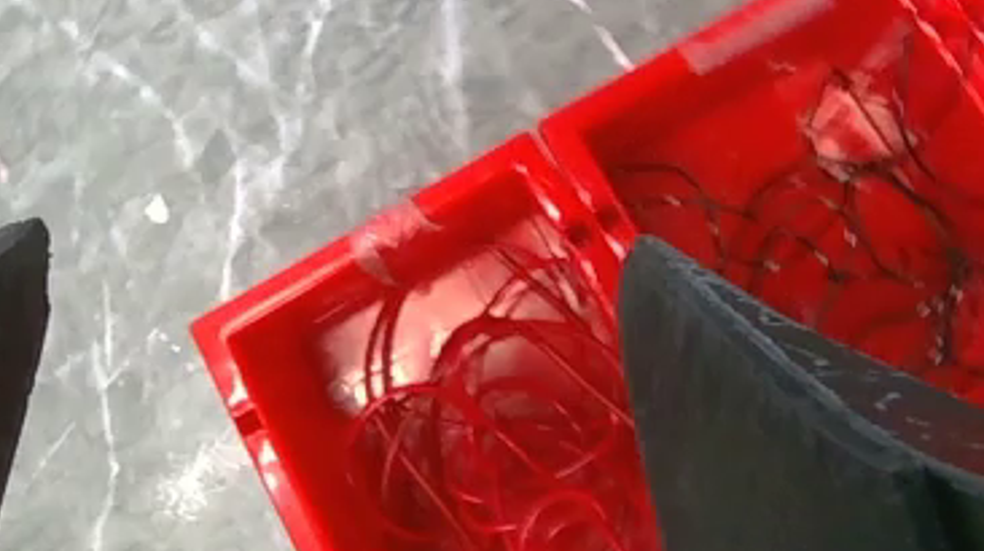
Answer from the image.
**The red plastic bin at (283, 348) closer than 50 cm to the fingertips? Return a boolean.**
true

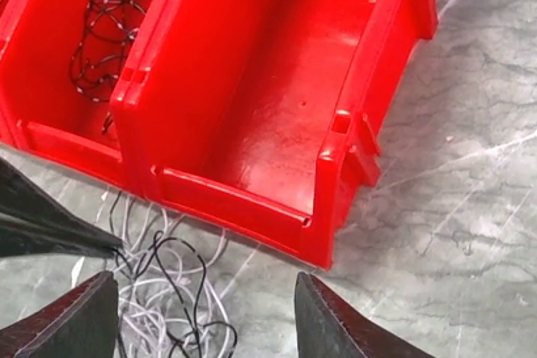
**The red plastic bin at (290, 16) closer than 20 cm to the fingertips? Return a boolean.**
false

